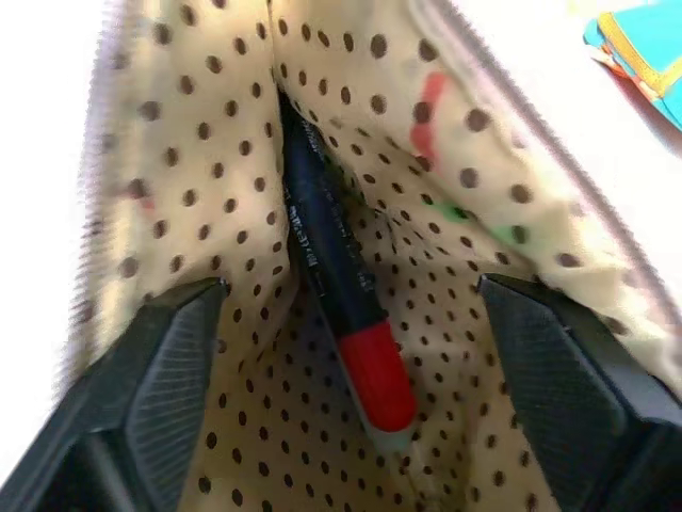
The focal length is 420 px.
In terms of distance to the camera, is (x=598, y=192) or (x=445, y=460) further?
(x=445, y=460)

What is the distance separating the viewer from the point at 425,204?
107 mm

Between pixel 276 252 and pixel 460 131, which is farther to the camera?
pixel 276 252

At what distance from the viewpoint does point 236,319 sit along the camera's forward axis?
110 millimetres

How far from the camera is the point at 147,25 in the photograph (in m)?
0.067

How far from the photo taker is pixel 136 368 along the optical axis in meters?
0.063

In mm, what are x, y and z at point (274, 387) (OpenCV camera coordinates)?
(-18, 40, 128)

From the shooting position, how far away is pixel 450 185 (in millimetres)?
82

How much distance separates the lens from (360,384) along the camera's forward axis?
12.5cm

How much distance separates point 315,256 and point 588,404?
80mm

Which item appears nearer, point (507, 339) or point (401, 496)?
point (507, 339)

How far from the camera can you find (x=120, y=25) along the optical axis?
64 mm

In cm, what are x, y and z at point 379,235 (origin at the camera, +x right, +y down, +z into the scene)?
(1.5, -0.7, 14.0)

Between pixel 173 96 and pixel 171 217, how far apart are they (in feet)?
0.071

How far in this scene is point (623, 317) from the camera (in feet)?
0.223

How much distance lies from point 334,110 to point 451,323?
0.238ft

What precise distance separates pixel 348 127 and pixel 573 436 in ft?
0.247

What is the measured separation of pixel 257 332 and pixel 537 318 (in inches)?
3.01

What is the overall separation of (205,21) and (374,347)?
0.293ft

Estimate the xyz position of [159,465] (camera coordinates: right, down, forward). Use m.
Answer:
(-0.027, 0.032, 0.065)

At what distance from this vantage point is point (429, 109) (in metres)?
0.073
